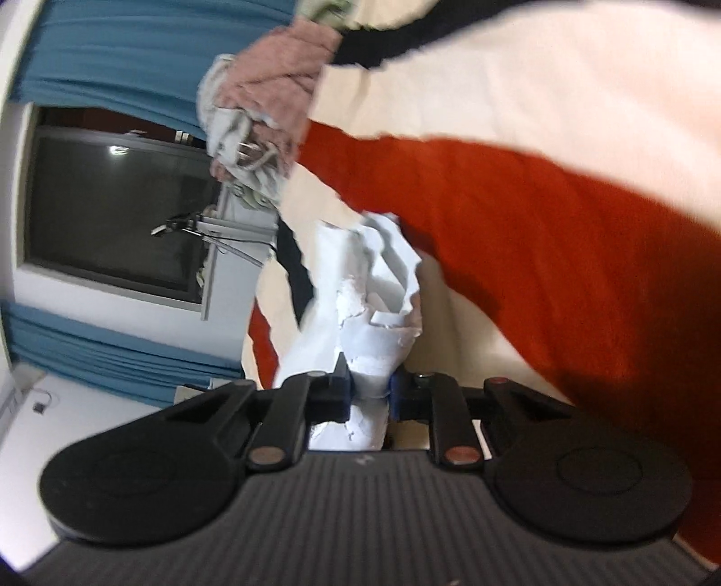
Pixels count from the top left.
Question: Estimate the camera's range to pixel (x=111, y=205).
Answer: around 1.52 m

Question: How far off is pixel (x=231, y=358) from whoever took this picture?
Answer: around 2.02 m

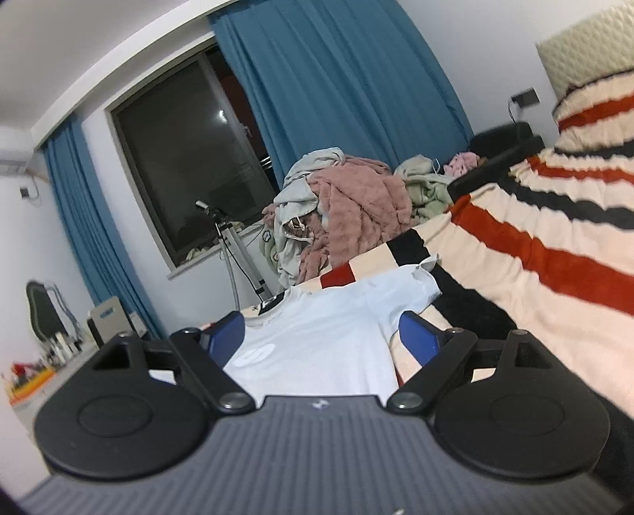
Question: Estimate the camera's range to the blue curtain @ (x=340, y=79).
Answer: around 1.75 m

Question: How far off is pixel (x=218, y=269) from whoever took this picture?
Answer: around 1.94 m

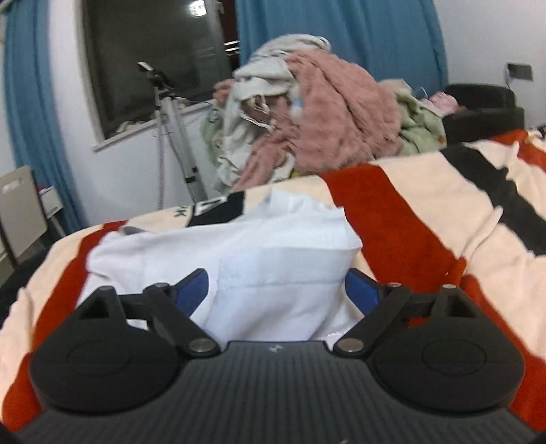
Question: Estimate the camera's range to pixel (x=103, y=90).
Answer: around 1.22 m

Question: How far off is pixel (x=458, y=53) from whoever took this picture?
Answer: around 1.12 m

